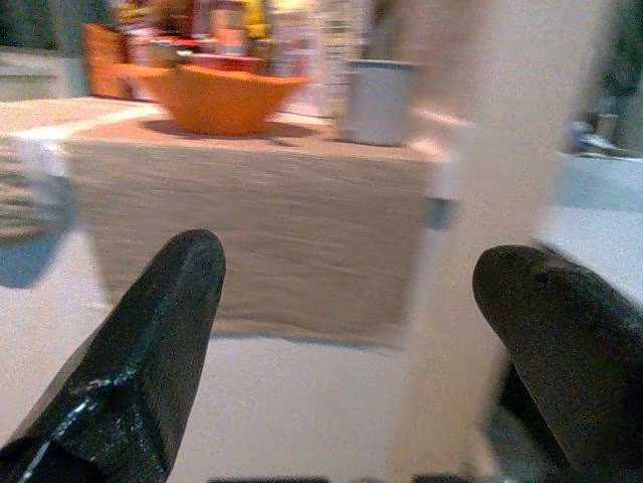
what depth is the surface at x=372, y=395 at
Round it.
50 cm.
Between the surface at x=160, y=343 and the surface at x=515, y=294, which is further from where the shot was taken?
The surface at x=515, y=294.
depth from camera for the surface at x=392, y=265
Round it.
41 cm.
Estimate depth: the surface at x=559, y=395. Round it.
8 cm.
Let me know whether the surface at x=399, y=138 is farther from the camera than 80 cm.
No.
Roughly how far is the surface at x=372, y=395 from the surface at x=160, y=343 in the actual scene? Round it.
48 cm.
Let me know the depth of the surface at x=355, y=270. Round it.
41 cm.
